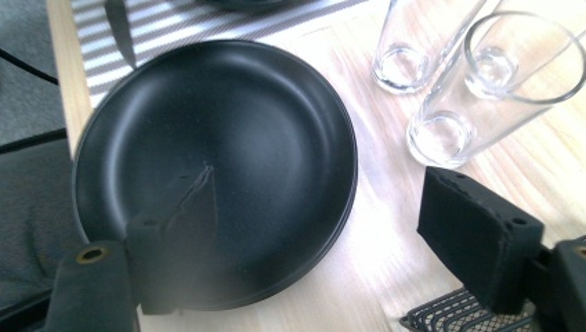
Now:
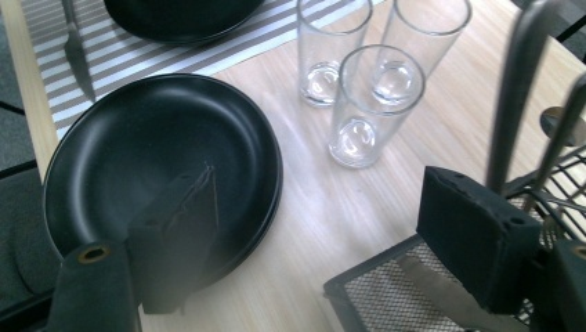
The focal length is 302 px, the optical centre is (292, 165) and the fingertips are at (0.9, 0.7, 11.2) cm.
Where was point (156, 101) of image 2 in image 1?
[208, 71]
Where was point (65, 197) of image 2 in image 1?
[98, 174]
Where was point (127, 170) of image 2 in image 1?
[170, 148]
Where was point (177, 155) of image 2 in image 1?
[229, 136]
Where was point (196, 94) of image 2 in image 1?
[256, 66]
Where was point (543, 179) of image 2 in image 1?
out of view
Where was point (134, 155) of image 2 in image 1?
[179, 132]
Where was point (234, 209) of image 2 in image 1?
[295, 205]
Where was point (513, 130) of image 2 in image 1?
out of view
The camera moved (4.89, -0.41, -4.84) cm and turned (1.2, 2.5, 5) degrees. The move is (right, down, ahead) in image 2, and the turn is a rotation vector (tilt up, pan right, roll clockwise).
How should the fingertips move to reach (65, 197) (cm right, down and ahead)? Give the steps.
Match in image 1: (98, 174)
Lens distortion: small, but there's too little parallax to triangulate reliably
Depth by eye ≈ 27.0 cm
Right of the camera ≈ -20.6 cm
Down from the camera ≈ 2.9 cm
From the fingertips = (right, down, depth) - fingertips = (-20.6, 2.9, 27.0) - (0.9, 0.7, 11.2) = (-21.5, 2.2, 15.8) cm
Between the fingers? no
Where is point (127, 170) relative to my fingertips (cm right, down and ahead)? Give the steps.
Match in image 1: (170, 148)
Lens distortion: small
Without the rotation = (170, 148) rotated by (-1.2, -2.5, -5) degrees = (154, 166)
Parallax in x = 154 - 127 = 27 px
Pixels from centre = 154 - 292 = -138 px
Depth = (focal length × move right - pixels from centre × move ahead) / parallax = (302 × 4.89 - (-138) × (-4.84)) / 27 = (1476.78 - 667.92) / 27 = 808.86 / 27 = 30.0 cm
Right of the camera ≈ -16.5 cm
Down from the camera ≈ 0.6 cm
From the fingertips = (right, down, depth) - fingertips = (-16.5, 0.6, 30.0) - (0.9, 0.7, 11.2) = (-17.4, -0.1, 18.8) cm
Between the fingers? no
